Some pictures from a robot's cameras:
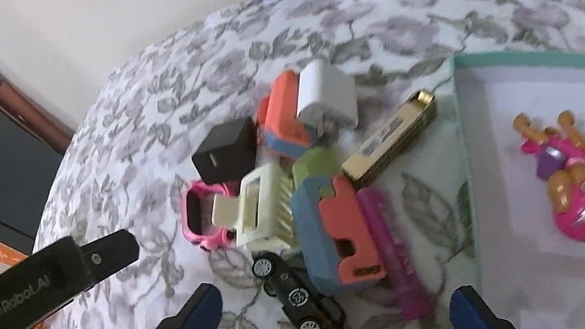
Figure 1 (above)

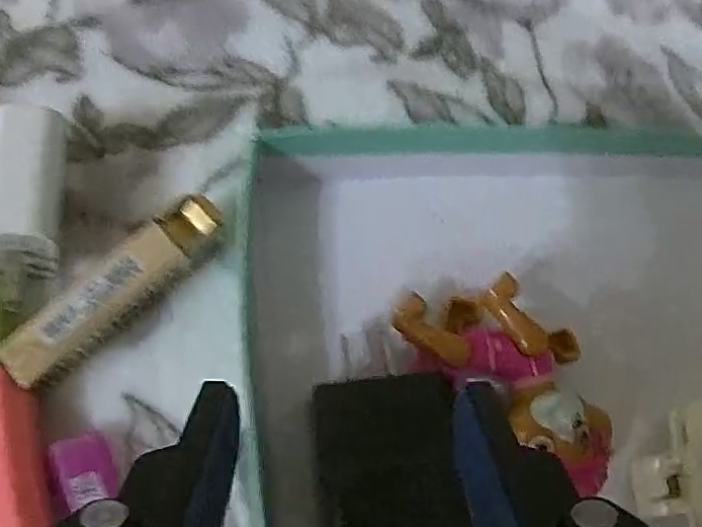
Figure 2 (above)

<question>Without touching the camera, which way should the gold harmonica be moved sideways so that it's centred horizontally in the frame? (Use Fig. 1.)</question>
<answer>left</answer>
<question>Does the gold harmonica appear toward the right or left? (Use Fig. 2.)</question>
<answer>left</answer>
